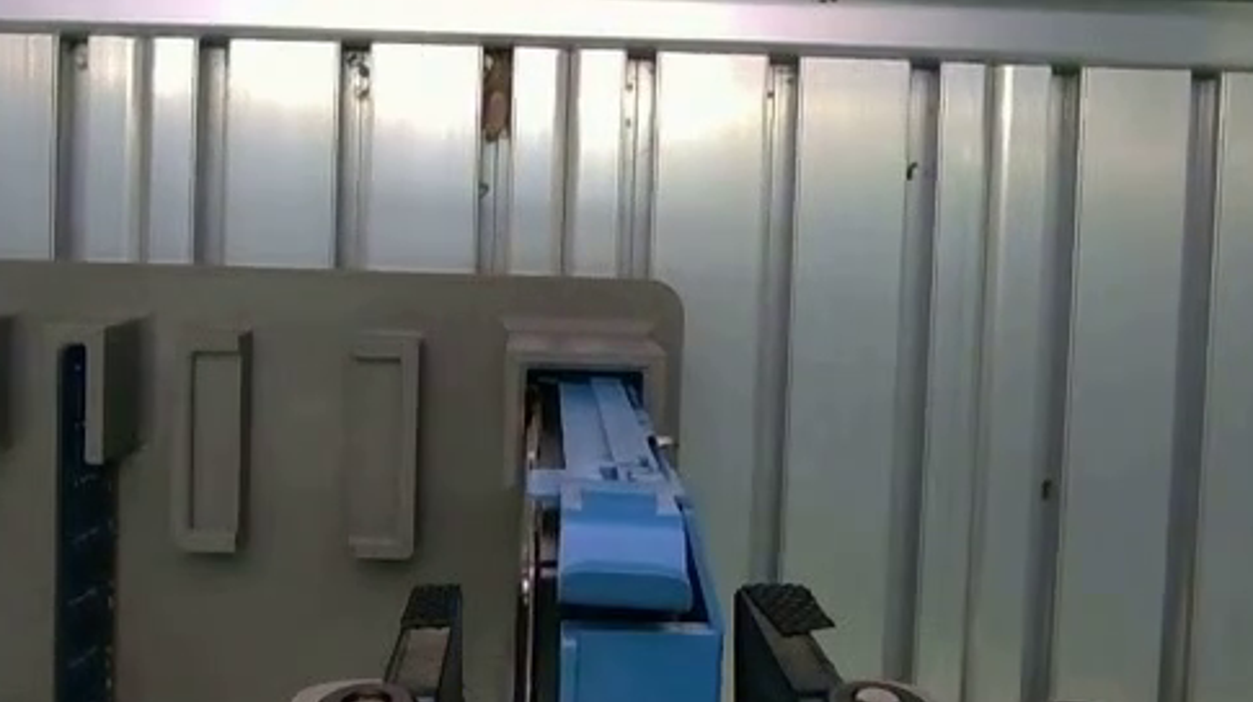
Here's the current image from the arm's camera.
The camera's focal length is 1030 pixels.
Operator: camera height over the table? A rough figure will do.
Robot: The camera is at 11 inches.
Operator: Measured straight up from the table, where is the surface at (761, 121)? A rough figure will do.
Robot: It's 0 inches up.
